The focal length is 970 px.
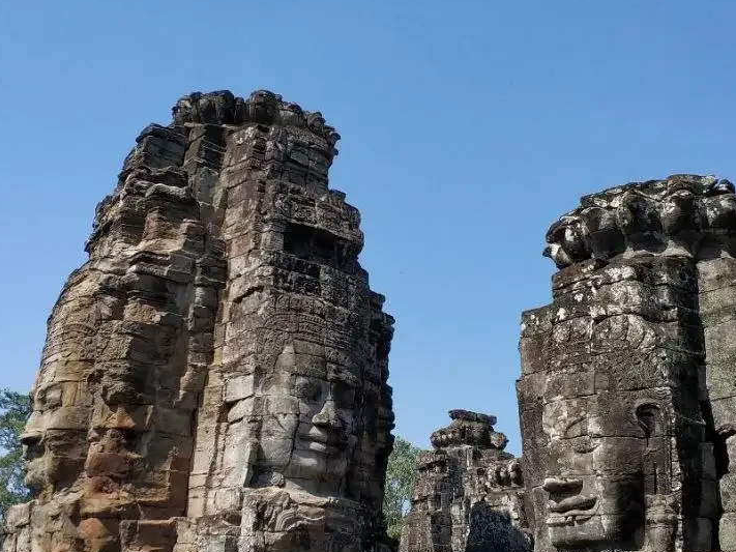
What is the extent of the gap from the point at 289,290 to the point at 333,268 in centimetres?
91

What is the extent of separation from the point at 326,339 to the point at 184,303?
2.38m

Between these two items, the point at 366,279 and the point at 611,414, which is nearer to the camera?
the point at 611,414

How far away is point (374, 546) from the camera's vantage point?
1181 cm

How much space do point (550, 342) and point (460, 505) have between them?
1451cm

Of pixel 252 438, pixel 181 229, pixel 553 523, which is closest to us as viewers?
pixel 553 523

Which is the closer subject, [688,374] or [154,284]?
[688,374]

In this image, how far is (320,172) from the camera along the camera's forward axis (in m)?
14.0

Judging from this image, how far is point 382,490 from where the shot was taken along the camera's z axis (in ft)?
42.0

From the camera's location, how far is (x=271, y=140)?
1375 centimetres

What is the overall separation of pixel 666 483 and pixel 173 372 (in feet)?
26.4

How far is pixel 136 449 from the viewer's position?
12141 mm

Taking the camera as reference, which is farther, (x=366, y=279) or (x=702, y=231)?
(x=366, y=279)

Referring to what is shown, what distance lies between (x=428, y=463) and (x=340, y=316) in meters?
10.2

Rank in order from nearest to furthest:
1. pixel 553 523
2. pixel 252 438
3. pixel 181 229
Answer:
pixel 553 523 → pixel 252 438 → pixel 181 229

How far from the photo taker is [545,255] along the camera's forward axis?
286 inches

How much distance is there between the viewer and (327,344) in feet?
38.1

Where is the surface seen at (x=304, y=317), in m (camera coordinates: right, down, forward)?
(-0.76, 0.50, 11.68)

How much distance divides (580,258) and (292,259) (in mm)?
5810

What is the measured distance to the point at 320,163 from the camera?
14.1 meters

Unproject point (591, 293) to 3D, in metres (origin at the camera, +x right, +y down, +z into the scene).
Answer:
(1.51, 0.12, 6.45)

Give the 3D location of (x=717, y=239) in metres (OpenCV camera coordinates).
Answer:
(2.49, -0.26, 6.78)

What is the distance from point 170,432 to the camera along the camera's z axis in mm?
12293
